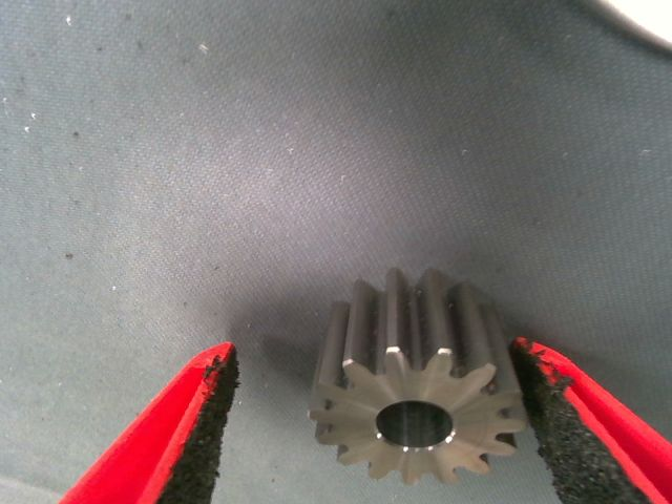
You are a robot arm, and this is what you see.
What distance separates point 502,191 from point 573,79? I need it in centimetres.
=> 2.2 cm
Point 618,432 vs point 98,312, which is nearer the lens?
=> point 618,432
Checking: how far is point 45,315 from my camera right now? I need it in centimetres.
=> 10.6 cm
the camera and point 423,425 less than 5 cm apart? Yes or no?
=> no
